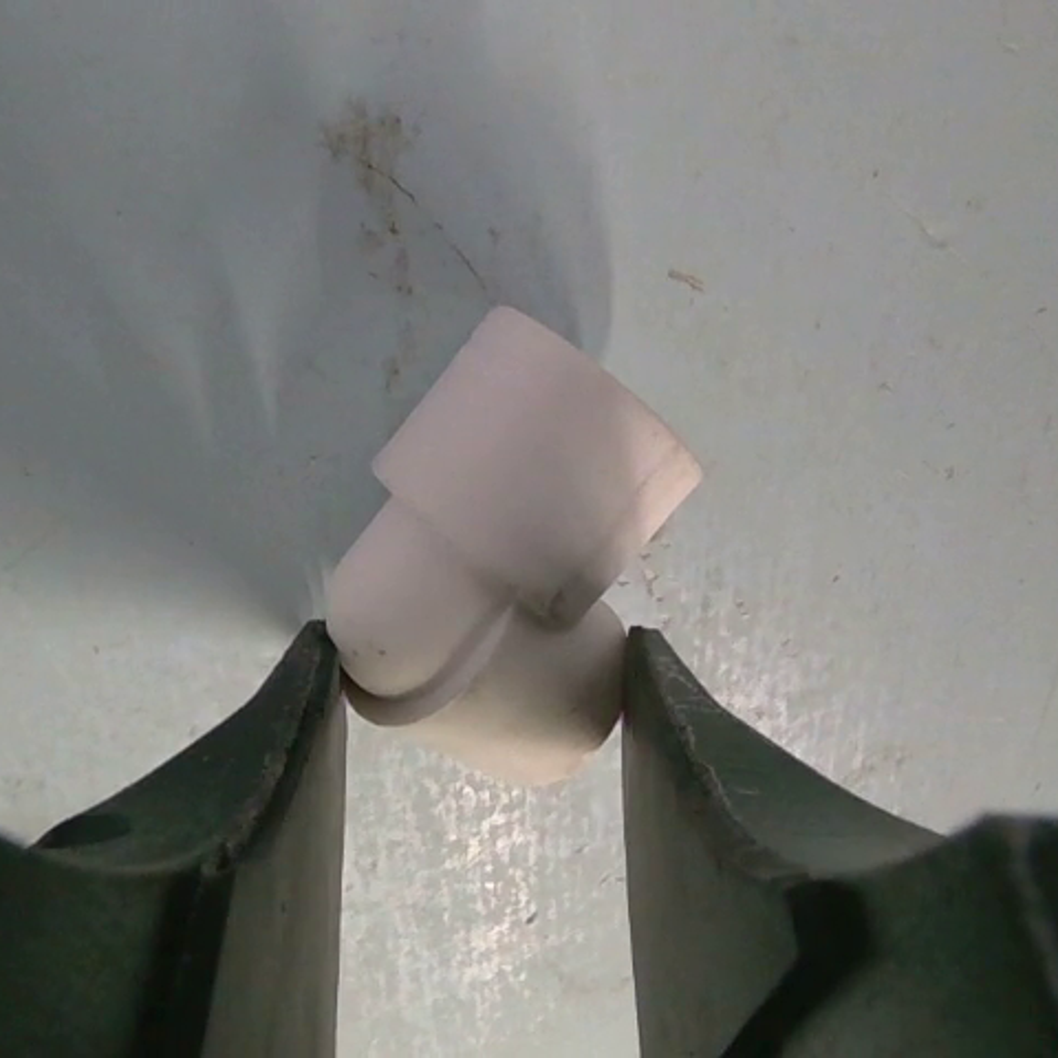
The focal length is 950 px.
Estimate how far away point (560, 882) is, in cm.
20.2
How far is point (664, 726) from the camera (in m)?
0.103
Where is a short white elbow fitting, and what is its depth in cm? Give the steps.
Pixel: (532, 468)
Endpoints: (436, 747), (584, 355)
Span in the image = sqrt((584 - 436)^2 + (747 - 355)^2) = 419 px
Real span: about 5.6 cm
Distance = focal length * real span / span in the image = 950 * 5.6 / 419 = 12.7 cm
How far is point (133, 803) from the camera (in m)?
0.081
